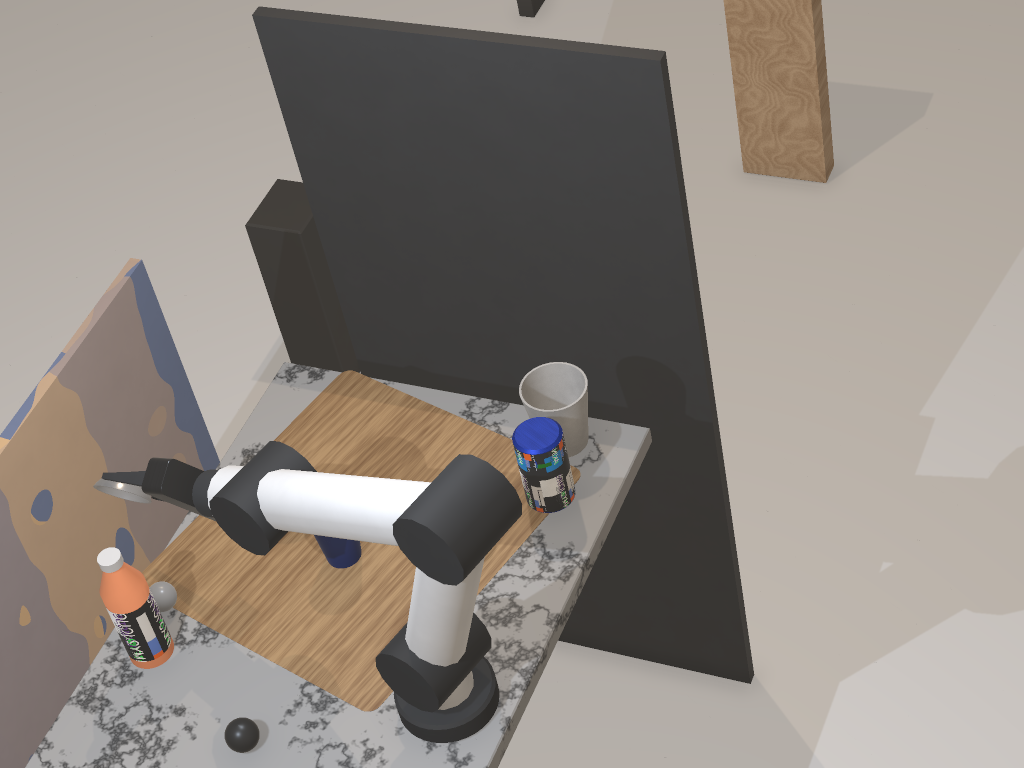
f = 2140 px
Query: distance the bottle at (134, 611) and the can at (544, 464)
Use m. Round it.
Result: ~0.5m
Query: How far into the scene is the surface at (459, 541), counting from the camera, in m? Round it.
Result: ~2.2m
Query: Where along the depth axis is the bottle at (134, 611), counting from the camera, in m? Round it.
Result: ~2.7m
